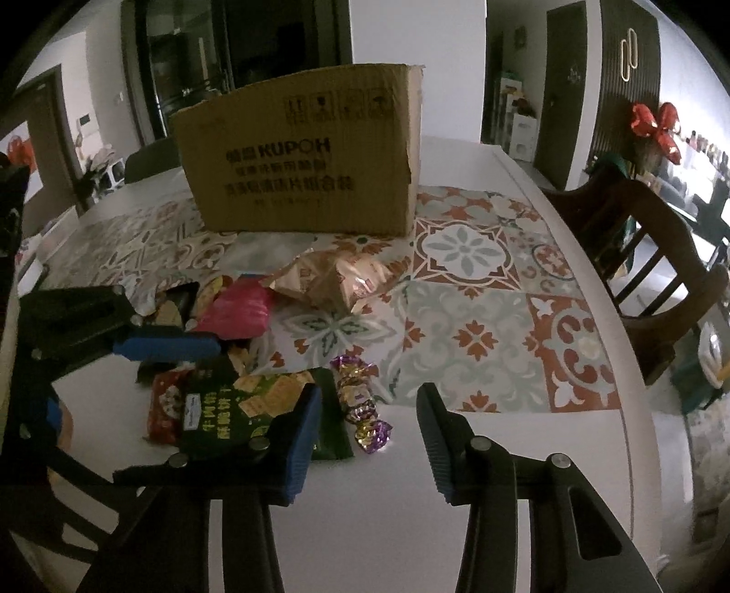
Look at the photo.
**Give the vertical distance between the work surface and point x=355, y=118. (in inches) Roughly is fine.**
Its height is 4 in.

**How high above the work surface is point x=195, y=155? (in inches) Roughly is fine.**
Its height is 4 in.

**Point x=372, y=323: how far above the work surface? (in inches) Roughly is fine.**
Its height is 0 in.

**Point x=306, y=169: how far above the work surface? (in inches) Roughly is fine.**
Its height is 3 in.

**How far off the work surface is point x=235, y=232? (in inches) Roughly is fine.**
Its height is 0 in.

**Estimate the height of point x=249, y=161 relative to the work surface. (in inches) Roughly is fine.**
It's 3 in up.

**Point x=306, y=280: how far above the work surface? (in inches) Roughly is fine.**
It's 1 in up.

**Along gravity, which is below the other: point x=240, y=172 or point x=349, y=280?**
It's point x=349, y=280.

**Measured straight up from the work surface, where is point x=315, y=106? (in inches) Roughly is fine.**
Its height is 5 in.

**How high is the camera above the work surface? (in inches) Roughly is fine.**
The camera is at 6 in.

